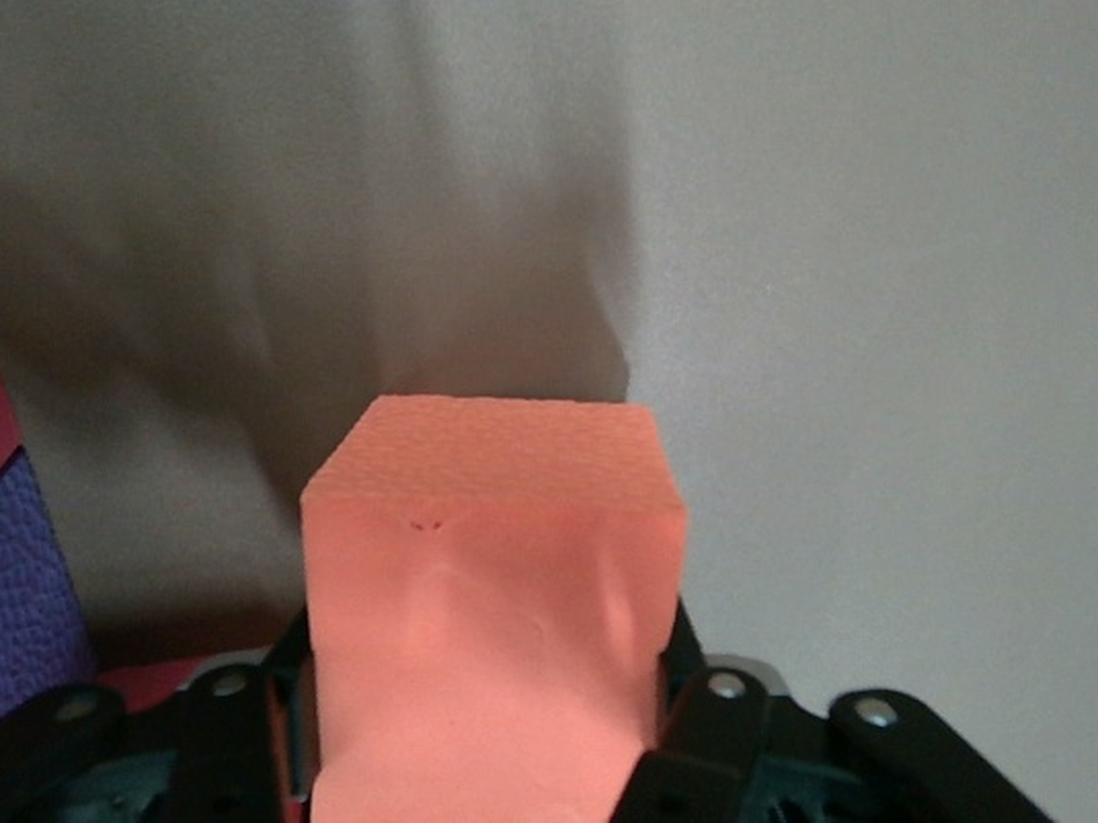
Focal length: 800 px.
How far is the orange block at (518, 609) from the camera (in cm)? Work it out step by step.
Actual span ≈ 5.6 cm
Edges: (310, 609), (674, 609)
Span in the image = 674 − 310 = 364 px
Distance from the camera = focal length × actual span ÷ span in the image = 800 × 5.6 ÷ 364 = 12.3 cm
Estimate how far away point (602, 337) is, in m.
0.175
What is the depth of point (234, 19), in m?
0.137
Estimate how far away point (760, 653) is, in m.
0.223
